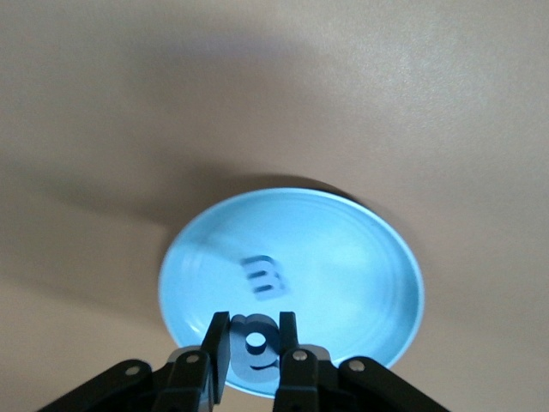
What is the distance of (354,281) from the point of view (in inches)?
10.08

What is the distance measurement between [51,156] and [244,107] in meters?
0.145

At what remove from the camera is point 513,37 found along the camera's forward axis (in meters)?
0.187

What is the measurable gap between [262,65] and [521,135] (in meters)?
0.169

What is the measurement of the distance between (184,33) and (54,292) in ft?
0.794

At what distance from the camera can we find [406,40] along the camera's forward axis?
19.1 centimetres

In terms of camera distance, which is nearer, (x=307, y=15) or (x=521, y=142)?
(x=307, y=15)

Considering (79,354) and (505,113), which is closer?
(505,113)

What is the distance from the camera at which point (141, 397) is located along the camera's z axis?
104 mm

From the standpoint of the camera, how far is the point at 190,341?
27.5 centimetres

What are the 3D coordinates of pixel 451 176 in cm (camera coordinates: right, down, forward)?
(11.8, -2.1, 22.2)

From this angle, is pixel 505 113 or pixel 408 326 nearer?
pixel 505 113

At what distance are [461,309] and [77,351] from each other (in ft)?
1.136

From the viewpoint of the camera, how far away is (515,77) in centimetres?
19.5

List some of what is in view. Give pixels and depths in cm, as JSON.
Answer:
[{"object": "small blue letter", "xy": [255, 348], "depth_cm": 14.5}]

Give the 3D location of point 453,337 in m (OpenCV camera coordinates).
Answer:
(0.149, 0.110, 0.277)

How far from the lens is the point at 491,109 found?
0.203 m

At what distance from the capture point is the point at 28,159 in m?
0.237
